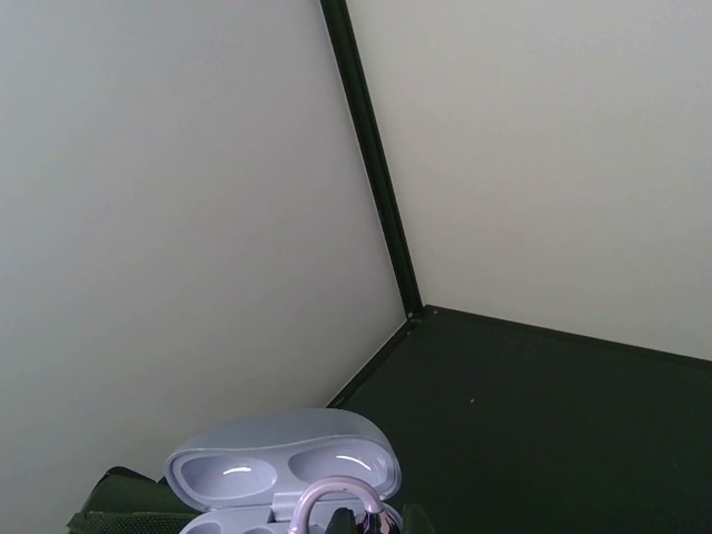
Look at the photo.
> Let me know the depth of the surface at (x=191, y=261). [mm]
Around 659 mm.
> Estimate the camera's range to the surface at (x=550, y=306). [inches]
Its depth is about 32.4 in.
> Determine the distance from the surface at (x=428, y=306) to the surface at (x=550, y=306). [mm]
I'd say 256 mm.
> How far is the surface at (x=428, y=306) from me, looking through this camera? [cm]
Around 100.0 cm.
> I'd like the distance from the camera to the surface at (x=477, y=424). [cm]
Maybe 69.0 cm.
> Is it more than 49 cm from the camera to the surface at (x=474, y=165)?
Yes.
